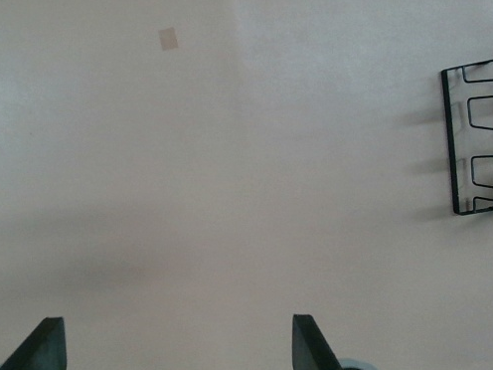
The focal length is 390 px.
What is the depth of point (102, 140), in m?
0.589
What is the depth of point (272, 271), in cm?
61.7
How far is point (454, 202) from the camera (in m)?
0.600
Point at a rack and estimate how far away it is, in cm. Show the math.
Pixel: (481, 91)
Endpoints: (480, 62), (480, 212)
Apparent size = 212 − 62 = 150 px
Physical size ≈ 23.1 cm
Depth = focal length × physical size / apparent size = 390 × 23.1 / 150 = 60.1 cm
